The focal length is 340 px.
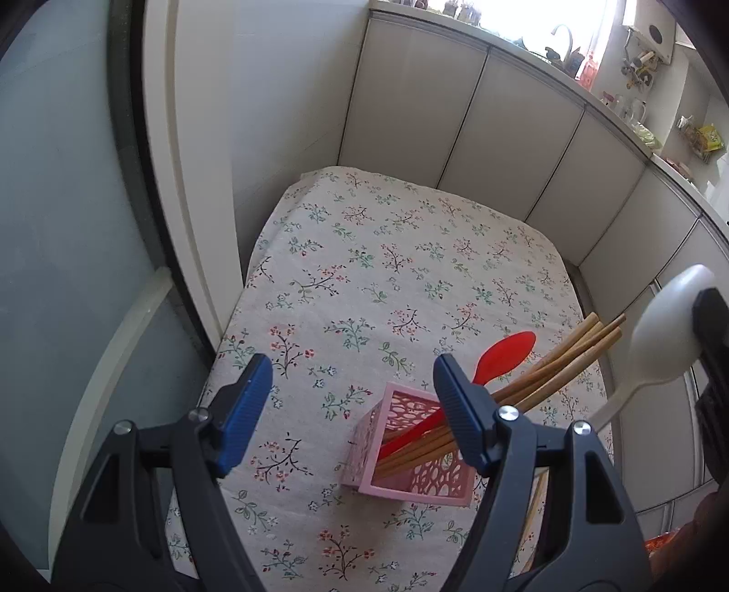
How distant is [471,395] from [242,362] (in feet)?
0.758

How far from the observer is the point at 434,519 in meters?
0.188

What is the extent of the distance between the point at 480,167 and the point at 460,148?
10.2cm

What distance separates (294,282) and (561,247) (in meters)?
1.182

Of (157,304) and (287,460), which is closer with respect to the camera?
(157,304)

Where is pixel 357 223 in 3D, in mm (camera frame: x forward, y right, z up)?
(440, 10, 100)

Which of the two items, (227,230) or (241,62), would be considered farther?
(241,62)

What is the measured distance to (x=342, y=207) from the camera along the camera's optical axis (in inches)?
18.01

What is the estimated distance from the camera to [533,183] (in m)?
0.824

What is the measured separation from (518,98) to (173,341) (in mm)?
1045

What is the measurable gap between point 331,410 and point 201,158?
0.234 meters

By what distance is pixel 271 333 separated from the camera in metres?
0.283

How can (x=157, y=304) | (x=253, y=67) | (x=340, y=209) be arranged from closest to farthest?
(x=157, y=304) → (x=253, y=67) → (x=340, y=209)

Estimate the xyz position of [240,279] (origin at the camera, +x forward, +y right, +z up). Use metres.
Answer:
(0.276, -0.115, 0.007)

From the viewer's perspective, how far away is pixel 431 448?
0.168 m

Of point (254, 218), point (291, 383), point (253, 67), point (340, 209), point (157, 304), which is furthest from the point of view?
point (254, 218)

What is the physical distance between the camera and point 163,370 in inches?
7.49

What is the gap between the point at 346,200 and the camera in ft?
1.555

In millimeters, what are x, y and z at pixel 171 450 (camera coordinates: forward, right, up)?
(50, -44, -40)

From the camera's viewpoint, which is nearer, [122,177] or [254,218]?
[122,177]

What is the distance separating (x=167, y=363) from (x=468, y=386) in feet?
0.748

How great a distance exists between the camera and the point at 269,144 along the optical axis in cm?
45.8

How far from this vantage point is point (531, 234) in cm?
54.3
